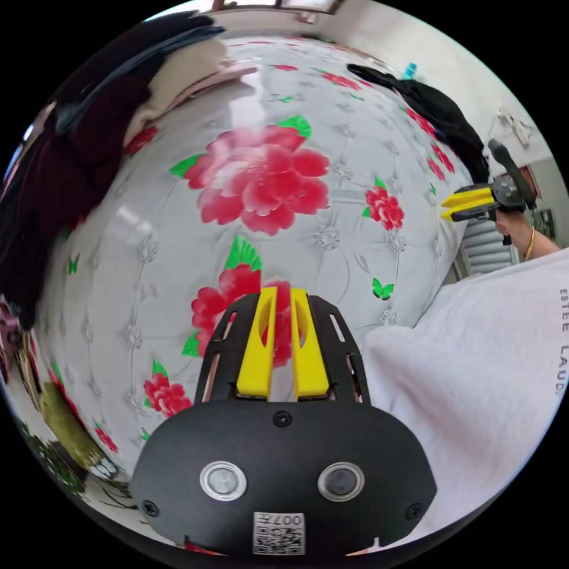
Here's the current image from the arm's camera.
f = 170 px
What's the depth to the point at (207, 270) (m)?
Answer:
0.212 m
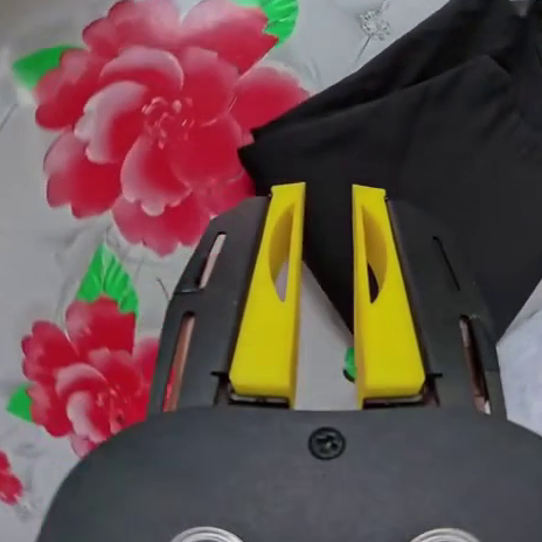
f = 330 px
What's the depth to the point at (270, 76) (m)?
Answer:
0.255 m
